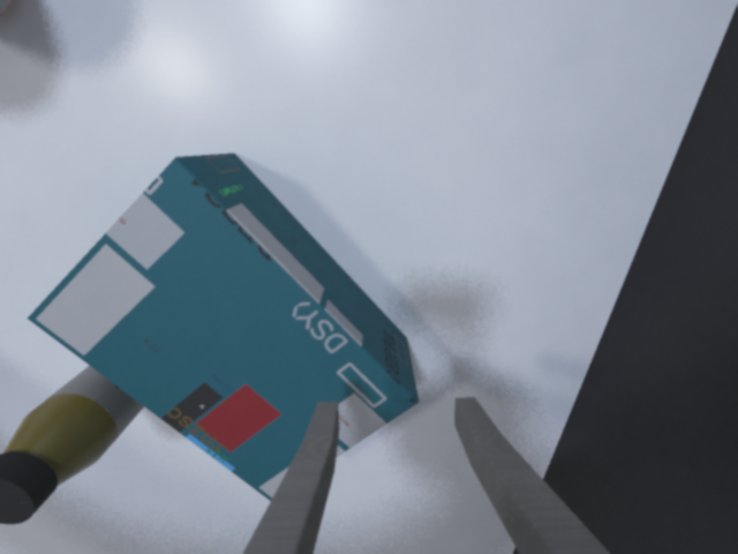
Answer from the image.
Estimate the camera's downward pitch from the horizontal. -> Around 69 degrees.
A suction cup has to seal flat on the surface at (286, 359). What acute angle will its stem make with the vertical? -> Around 0 degrees.
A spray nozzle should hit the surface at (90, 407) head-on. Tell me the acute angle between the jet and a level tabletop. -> Around 0 degrees.
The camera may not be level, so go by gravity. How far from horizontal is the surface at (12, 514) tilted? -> Around 0 degrees.
